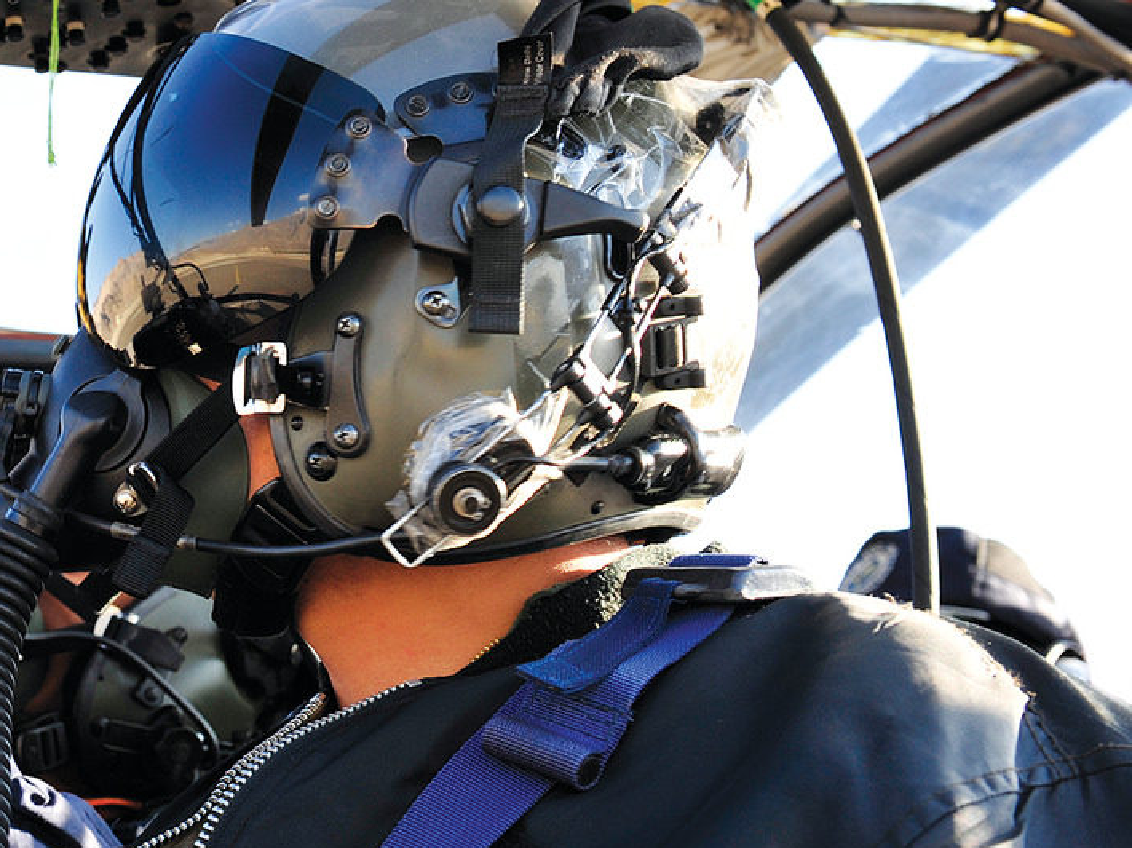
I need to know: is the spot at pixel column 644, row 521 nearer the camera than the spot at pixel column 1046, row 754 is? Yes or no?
no
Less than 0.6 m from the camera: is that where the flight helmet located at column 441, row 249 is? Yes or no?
no
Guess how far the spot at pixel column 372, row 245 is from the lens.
~1.032 m
